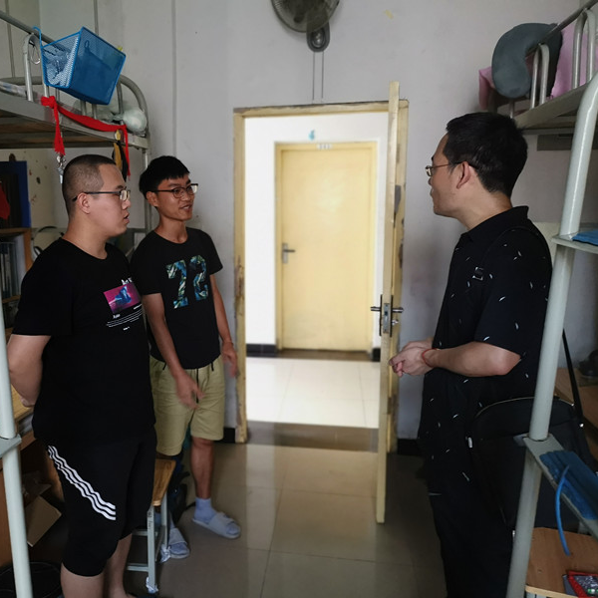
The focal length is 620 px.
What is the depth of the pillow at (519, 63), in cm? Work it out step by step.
Endpoints: (524, 23), (524, 97)
Real size ≈ 34.0 cm
Apparent size = 97 - 23 = 74 px
Distance = focal length × real size / apparent size = 620 × 34.0 / 74 = 284.9 cm
